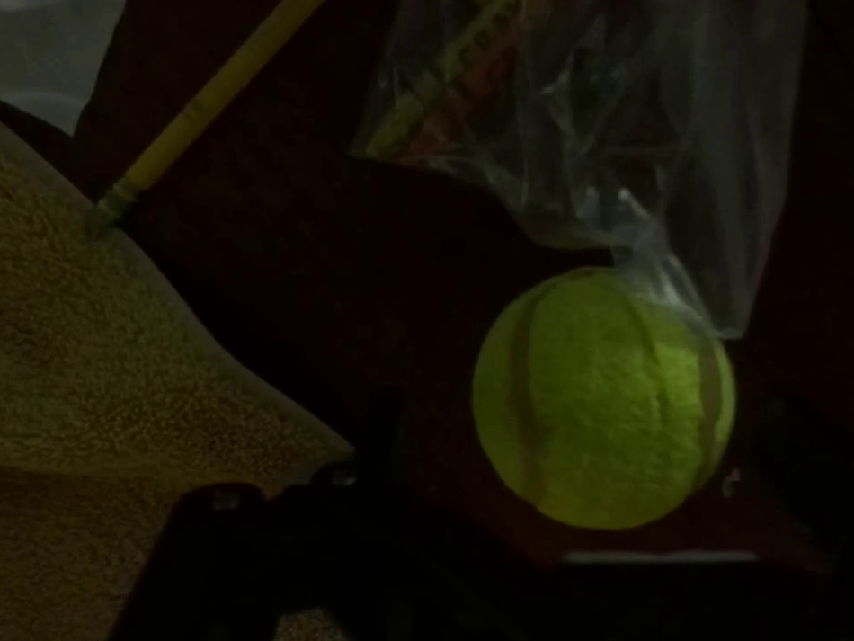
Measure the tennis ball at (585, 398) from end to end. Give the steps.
Actual size: about 5.9 cm
Opposite edges: (487, 336), (708, 476)
Apparent size = sqrt((708 - 487)^2 + (476 - 336)^2) = 262 px
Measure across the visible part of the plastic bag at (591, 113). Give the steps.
Actual size: about 9.8 cm
Opposite edges: (386, 51), (786, 172)
Apparent size = sqrt((786 - 386)^2 + (172 - 51)^2) = 418 px
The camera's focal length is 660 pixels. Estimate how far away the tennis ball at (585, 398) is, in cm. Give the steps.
Depth = focal length * actual size / apparent size = 660 * 5.9 / 262 = 14.9 cm
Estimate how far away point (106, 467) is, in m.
0.187
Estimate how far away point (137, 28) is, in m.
0.165
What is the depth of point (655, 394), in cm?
13.7
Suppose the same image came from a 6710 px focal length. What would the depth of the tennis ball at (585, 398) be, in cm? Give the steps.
Depth = focal length * actual size / apparent size = 6710 * 5.9 / 262 = 151.1 cm
